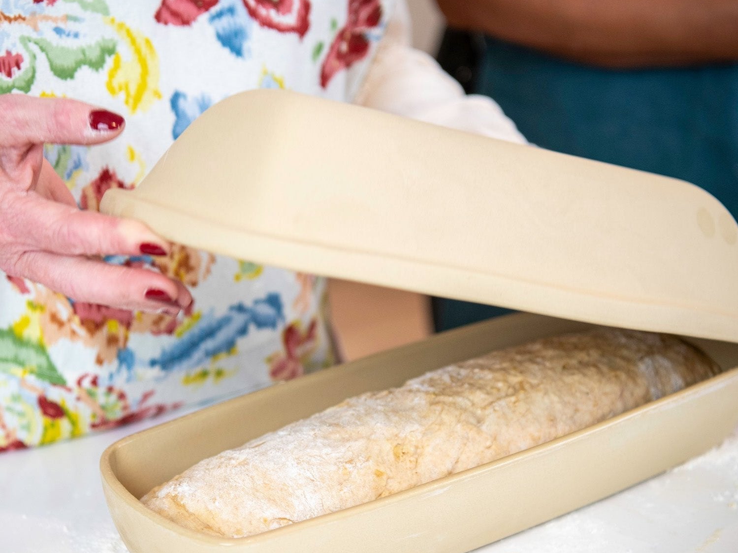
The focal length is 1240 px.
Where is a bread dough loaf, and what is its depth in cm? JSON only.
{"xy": [429, 430], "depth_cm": 64.7}
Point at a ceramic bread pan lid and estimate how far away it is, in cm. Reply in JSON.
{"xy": [451, 217], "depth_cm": 57.7}
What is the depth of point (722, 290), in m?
0.670
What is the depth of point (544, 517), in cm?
63.6
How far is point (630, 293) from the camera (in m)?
0.622
